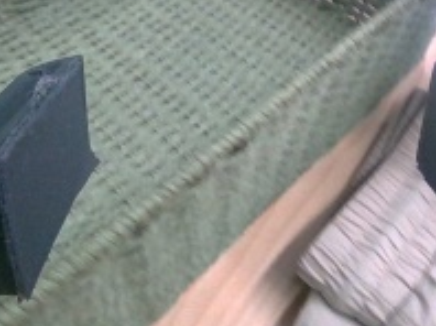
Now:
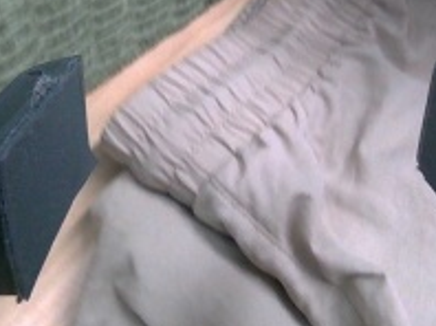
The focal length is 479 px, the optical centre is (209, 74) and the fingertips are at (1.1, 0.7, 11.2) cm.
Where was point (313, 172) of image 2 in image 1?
out of view
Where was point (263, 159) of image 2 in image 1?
out of view
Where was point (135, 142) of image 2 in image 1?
[329, 274]
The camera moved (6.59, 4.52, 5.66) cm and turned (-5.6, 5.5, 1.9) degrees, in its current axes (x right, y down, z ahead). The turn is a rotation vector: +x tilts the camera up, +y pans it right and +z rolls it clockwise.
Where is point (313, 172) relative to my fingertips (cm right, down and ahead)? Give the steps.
Match in image 1: out of view, so can't triangulate
Depth by eye: about 17.8 cm
Right of the camera = (x - centre x) * depth / focal length = (313 - 209) * 17.8 / 479 = 3.9 cm
Down from the camera = (y - centre y) * depth / focal length = (172 - 74) * 17.8 / 479 = 3.6 cm
From the fingertips = (right, down, depth) - fingertips = (3.9, 3.6, 17.8) - (1.1, 0.7, 11.2) = (2.8, 2.9, 6.6) cm
Is that point where the fingertips would close? no
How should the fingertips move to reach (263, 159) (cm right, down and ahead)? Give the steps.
Match in image 1: out of view, so can't triangulate
Depth by eye: about 17.5 cm
Right of the camera = (x - centre x) * depth / focal length = (263 - 209) * 17.5 / 479 = 2.0 cm
Down from the camera = (y - centre y) * depth / focal length = (159 - 74) * 17.5 / 479 = 3.1 cm
From the fingertips = (right, down, depth) - fingertips = (2.0, 3.1, 17.5) - (1.1, 0.7, 11.2) = (0.9, 2.4, 6.3) cm
Is that point where the fingertips would close? no
